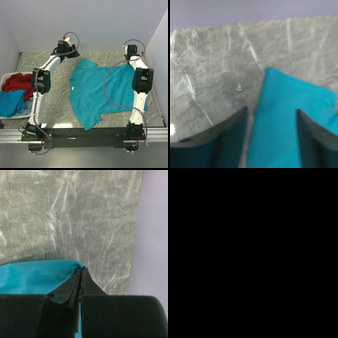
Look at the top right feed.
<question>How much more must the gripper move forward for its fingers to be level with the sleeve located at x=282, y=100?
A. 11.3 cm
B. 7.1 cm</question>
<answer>B.</answer>
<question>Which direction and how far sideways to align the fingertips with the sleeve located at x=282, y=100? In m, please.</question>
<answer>0.013 m right</answer>
